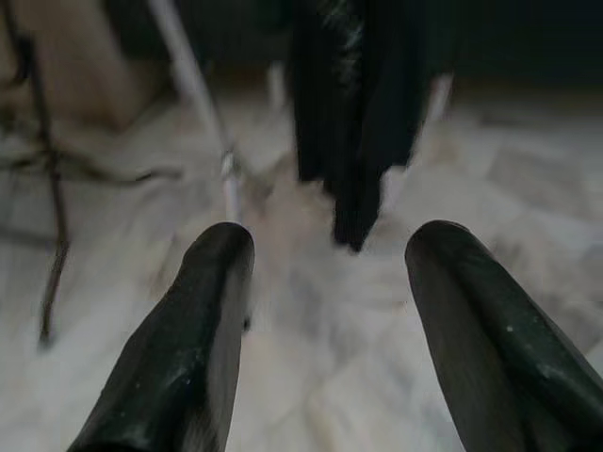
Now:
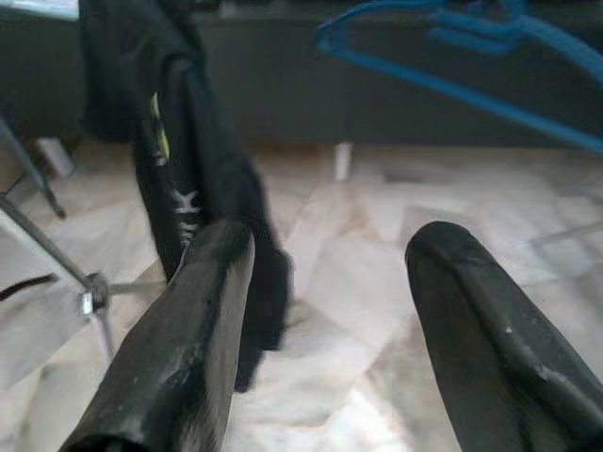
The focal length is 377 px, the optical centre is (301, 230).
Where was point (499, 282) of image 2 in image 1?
on the gripper
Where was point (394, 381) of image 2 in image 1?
hidden
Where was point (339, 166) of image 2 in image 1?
[436, 105]
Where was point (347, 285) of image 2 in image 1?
[432, 207]
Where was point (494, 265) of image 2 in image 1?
on the gripper
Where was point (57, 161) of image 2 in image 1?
[184, 83]
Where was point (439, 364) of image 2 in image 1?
on the gripper
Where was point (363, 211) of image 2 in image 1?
[454, 148]
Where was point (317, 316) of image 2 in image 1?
[402, 228]
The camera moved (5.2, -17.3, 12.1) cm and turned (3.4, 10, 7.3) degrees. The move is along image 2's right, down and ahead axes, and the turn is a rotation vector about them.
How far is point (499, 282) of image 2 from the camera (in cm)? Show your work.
In image 1: it moves with the camera, so can't triangulate
Depth by eye: about 7.0 cm
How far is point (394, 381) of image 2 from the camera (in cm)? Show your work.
In image 1: hidden, so can't triangulate
Depth by eye: about 79.2 cm
